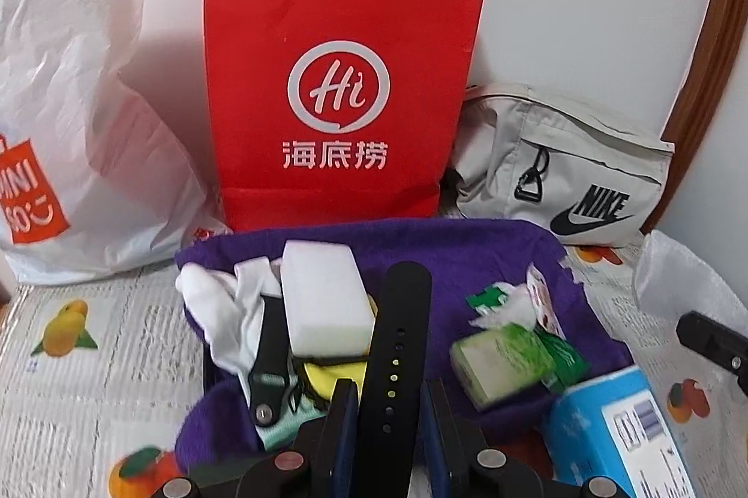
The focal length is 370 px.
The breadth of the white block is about 54 mm.
